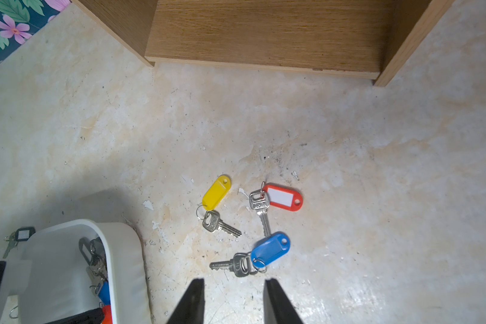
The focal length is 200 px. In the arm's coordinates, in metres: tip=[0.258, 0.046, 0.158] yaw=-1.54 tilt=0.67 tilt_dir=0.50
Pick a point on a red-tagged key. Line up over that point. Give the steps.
Red-tagged key: pixel (286, 198)
Where the gripper would land: (269, 240)
Gap right in the picture ~ 0.020 m
Gap up in the picture ~ 0.043 m
Picture right, in the arm's axes = (cos(yaw), sin(yaw)) = (cos(-1.54), sin(-1.54)) = (0.031, -1.000)
Picture up, in the arm's axes = (-sin(yaw), cos(yaw)) = (1.000, 0.031)
Move = gap right * picture right + gap up * picture up = 0.020 * (0.031, -1.000) + 0.043 * (1.000, 0.031) = (0.044, -0.019) m
Goal = tip + move = (0.258, 0.046) + (0.044, -0.019) = (0.302, 0.027) m
Distance to move = sqrt(0.044**2 + (-0.019)**2) = 0.048 m
Lined up before the move (within 0.02 m)? 0.048 >= 0.02, so no
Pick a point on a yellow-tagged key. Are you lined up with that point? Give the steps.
Yellow-tagged key: pixel (220, 187)
Where the gripper would land: (269, 240)
Gap right in the picture ~ -0.060 m
Gap up in the picture ~ 0.057 m
Picture right, in the arm's axes = (cos(yaw), sin(yaw)) = (cos(-1.54), sin(-1.54)) = (0.031, -1.000)
Picture up, in the arm's axes = (-sin(yaw), cos(yaw)) = (1.000, 0.031)
Move = gap right * picture right + gap up * picture up = -0.060 * (0.031, -1.000) + 0.057 * (1.000, 0.031) = (0.055, 0.062) m
Goal = tip + move = (0.258, 0.046) + (0.055, 0.062) = (0.313, 0.108) m
Distance to move = sqrt(0.055**2 + 0.062**2) = 0.083 m
Lined up (within 0.02 m)? 0.083 >= 0.02, so no
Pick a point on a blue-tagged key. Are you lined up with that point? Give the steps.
Blue-tagged key: pixel (274, 247)
Where the gripper would land: (269, 240)
Gap right in the picture ~ 0.006 m
Gap up in the picture ~ -0.008 m
Picture right, in the arm's axes = (cos(yaw), sin(yaw)) = (cos(-1.54), sin(-1.54)) = (0.031, -1.000)
Picture up, in the arm's axes = (-sin(yaw), cos(yaw)) = (1.000, 0.031)
Move = gap right * picture right + gap up * picture up = 0.006 * (0.031, -1.000) + (-0.008) * (1.000, 0.031) = (-0.008, -0.006) m
Goal = tip + move = (0.258, 0.046) + (-0.008, -0.006) = (0.250, 0.040) m
Distance to move = sqrt((-0.008)**2 + (-0.006)**2) = 0.010 m
Lined up (within 0.02 m)? 0.010 < 0.02, so yes
